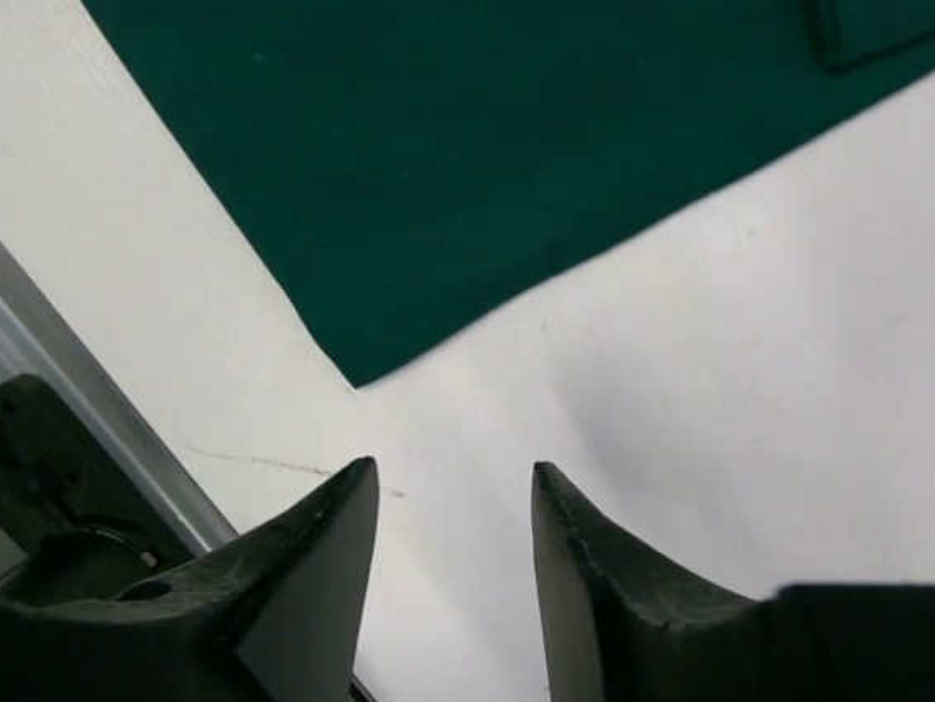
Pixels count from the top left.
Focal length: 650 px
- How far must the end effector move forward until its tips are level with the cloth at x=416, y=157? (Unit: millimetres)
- Counting only the direction the gripper points, the cloth at x=416, y=157 is ahead of the jaw tips by 130 millimetres.
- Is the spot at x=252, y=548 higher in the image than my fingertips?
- No.
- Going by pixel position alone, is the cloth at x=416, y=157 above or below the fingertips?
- In the picture, the cloth at x=416, y=157 is above the fingertips.
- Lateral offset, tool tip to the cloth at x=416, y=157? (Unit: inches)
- To line the gripper up with the cloth at x=416, y=157, it needs to move 0.7 inches left.
